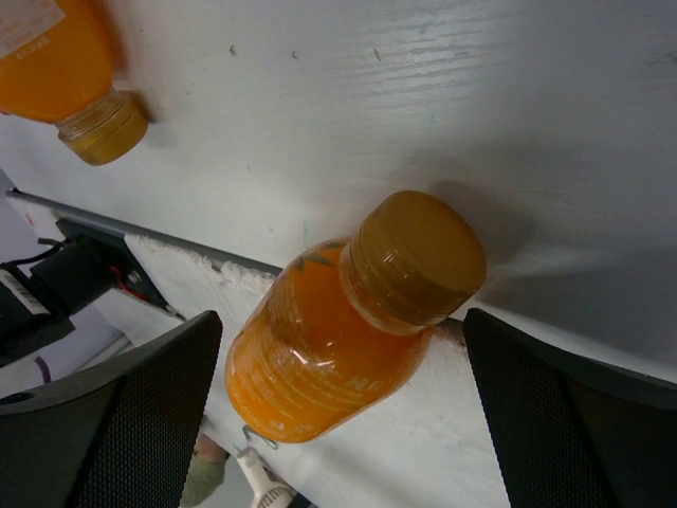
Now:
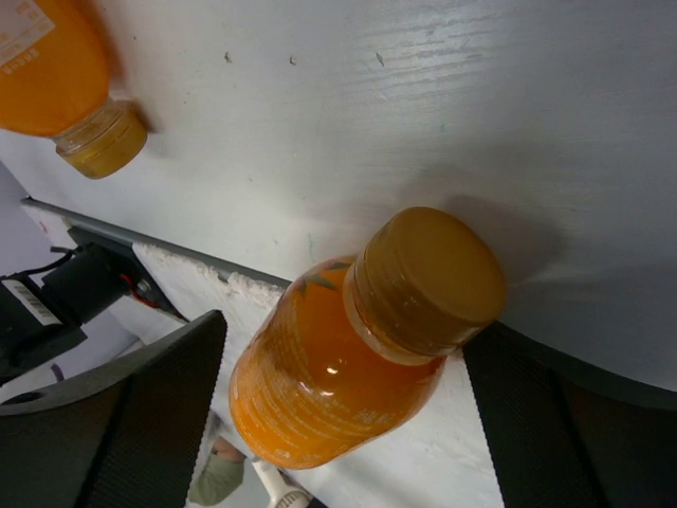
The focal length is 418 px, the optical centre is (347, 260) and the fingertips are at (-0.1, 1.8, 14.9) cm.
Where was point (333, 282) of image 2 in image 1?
[330, 259]
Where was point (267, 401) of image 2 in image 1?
[264, 373]
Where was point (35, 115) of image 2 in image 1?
[43, 101]
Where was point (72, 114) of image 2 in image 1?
[76, 102]
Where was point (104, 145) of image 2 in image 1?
[106, 133]
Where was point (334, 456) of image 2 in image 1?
[326, 427]
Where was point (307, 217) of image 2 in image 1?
[302, 204]
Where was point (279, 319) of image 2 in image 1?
[278, 294]
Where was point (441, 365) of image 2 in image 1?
[428, 337]
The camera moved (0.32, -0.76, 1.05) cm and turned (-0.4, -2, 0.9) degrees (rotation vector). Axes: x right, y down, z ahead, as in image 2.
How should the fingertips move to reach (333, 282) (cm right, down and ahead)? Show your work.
In image 1: (330, 259)
Lens distortion: small
Without the rotation = (330, 259) rotated by (0.4, 2, -0.9) degrees = (345, 256)
Disparity in y = 256 - 282 = -26 px
Pixels from centre = 256 - 260 = -4 px
Depth = (focal length * move down - pixels from centre * move ahead) / disparity = (418 * (-0.76) - (-4) * 1.05) / (-26) = (-317.68 - (-4.2)) / (-26) = -313.48 / (-26) = 12.1 cm
Right of the camera = (x - centre x) * depth / focal length = (333 - 347) * 12.1 / 418 = -0.4 cm
Down from the camera = (y - centre y) * depth / focal length = (282 - 260) * 12.1 / 418 = 0.6 cm
Offset = (right, down, depth) - fingertips = (-0.4, 0.6, 12.1) - (-0.1, 1.8, 14.9) = (-0.3, -1.2, -2.8) cm
If I closed now, would that point be between the fingertips? no
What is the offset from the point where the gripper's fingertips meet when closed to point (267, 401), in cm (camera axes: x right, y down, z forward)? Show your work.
In image 1: (264, 373)
Lens distortion: small
Without the rotation = (264, 373) rotated by (0.4, 2, -0.9) degrees = (281, 370)
Disparity in y = 370 - 401 = -31 px
Pixels from centre = 370 - 260 = 110 px
Depth = (focal length * move down - pixels from centre * move ahead) / disparity = (418 * (-0.76) - 110 * 1.05) / (-31) = (-317.68 - 115.5) / (-31) = -433.18 / (-31) = 14.0 cm
Right of the camera = (x - centre x) * depth / focal length = (267 - 347) * 14.0 / 418 = -2.7 cm
Down from the camera = (y - centre y) * depth / focal length = (401 - 260) * 14.0 / 418 = 4.7 cm
Offset = (right, down, depth) - fingertips = (-2.7, 4.7, 14.0) - (-0.1, 1.8, 14.9) = (-2.6, 2.9, -0.9) cm
If I closed now, would that point be between the fingertips? maybe
